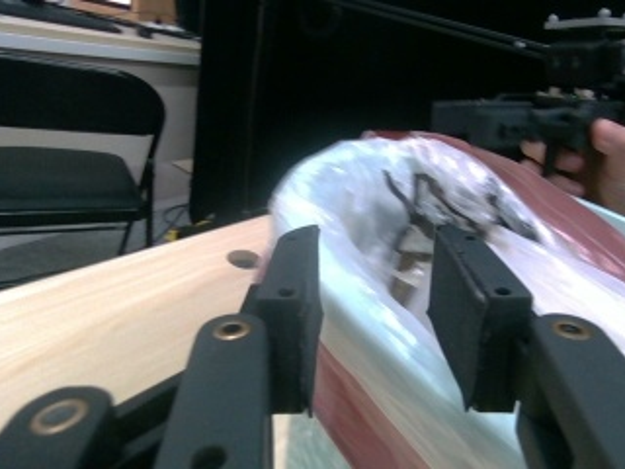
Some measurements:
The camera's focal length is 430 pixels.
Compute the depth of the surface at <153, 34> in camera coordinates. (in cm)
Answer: Its depth is about 173.5 centimeters.
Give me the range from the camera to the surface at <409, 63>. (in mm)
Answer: Close to 1338 millimeters.
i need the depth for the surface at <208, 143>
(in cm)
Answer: I'd say 160.4 centimeters.
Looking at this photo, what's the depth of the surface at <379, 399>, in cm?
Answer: That's 11.2 centimeters.
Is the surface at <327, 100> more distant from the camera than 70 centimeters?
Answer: Yep.
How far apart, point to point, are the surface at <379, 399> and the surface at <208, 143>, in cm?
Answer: roughly 159.3 centimeters
